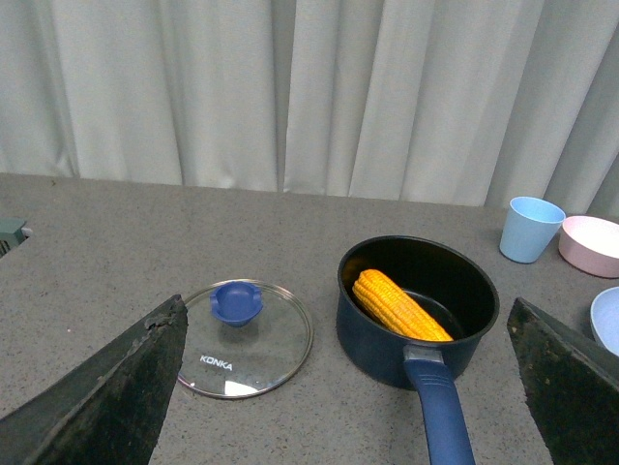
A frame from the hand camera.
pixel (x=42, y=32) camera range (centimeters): 61.6
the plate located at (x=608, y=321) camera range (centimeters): 48.7
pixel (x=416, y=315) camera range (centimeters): 40.2
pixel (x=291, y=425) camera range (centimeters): 35.6
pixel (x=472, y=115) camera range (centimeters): 64.3
